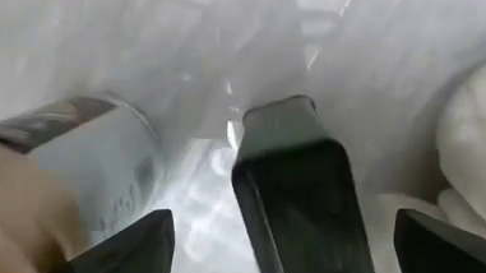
To point right at the dark rectangular block at [306, 231], I need to shift 0.5 centimeters to the right and 0.2 centimeters down.
